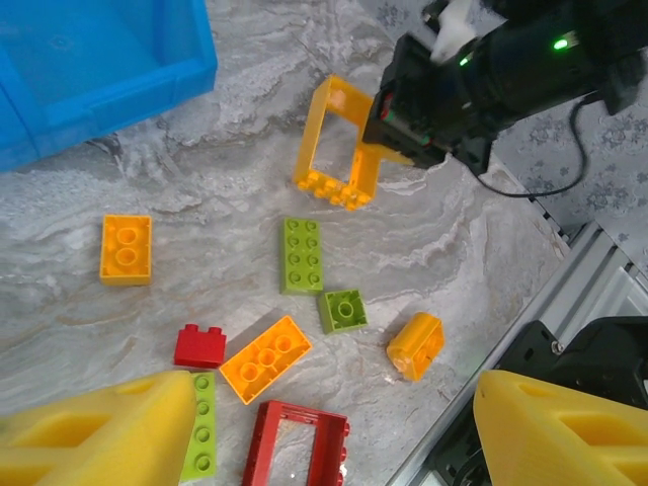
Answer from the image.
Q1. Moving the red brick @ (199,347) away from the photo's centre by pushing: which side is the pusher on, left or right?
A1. Right.

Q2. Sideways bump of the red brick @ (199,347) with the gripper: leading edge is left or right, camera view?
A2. Left.

